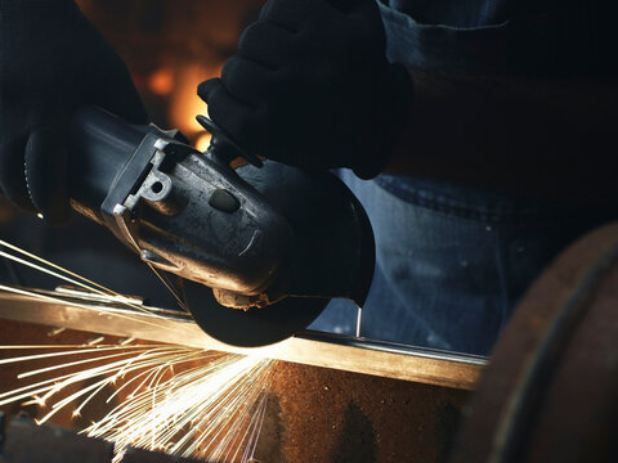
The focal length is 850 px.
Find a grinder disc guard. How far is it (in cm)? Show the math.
Location: (309, 263)
Edge pixels: (234, 345), (348, 188)
Size in pixels = √((348 − 234)² + (345 − 188)²) = 194 px
True size ≈ 12.0 cm
Depth = focal length × true size / size in pixels = 850 × 12.0 / 194 = 52.6 cm
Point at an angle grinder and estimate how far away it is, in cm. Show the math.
Location: (223, 225)
Edge pixels: (74, 148), (365, 297)
Size in pixels = √((365 − 74)² + (297 − 148)²) = 327 px
True size ≈ 19.4 cm
Depth = focal length × true size / size in pixels = 850 × 19.4 / 327 = 50.4 cm
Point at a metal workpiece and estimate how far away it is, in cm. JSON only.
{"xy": [196, 336], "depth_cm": 64.3}
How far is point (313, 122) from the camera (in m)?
0.506
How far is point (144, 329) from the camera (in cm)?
66.5
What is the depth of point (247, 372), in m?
0.646
